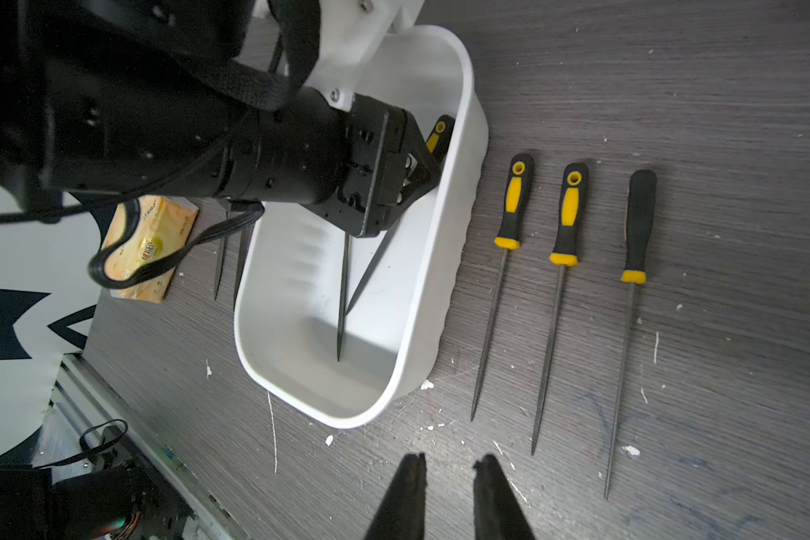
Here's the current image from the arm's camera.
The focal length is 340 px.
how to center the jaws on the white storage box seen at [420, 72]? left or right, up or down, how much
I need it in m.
0.028m left, 0.101m up
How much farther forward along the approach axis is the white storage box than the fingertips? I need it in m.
~0.223m
